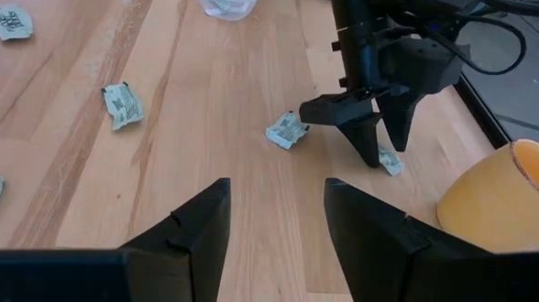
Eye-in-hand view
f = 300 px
> Is the orange cup rightward of where the gripper currently is?
Options: No | Yes
Yes
> Forward gap along the gripper's axis between gripper tips and the orange cup?
Options: 2.9 cm | 28.2 cm | 13.2 cm | 6.2 cm
13.2 cm
